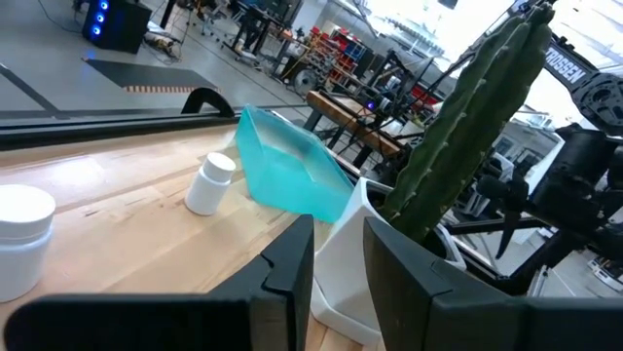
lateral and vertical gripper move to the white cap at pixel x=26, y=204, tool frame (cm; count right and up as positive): (-19, -3)
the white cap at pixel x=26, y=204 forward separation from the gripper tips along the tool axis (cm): 8
